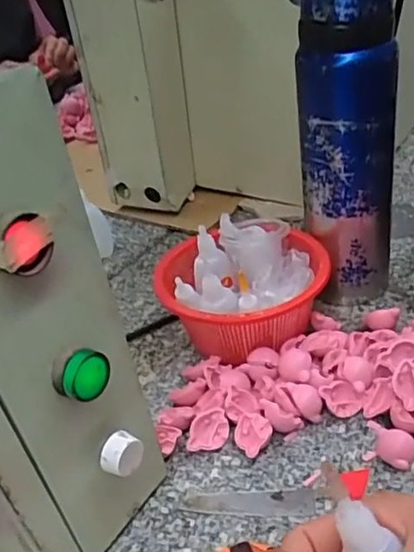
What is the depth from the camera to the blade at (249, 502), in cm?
41.9
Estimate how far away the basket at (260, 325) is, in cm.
53.3
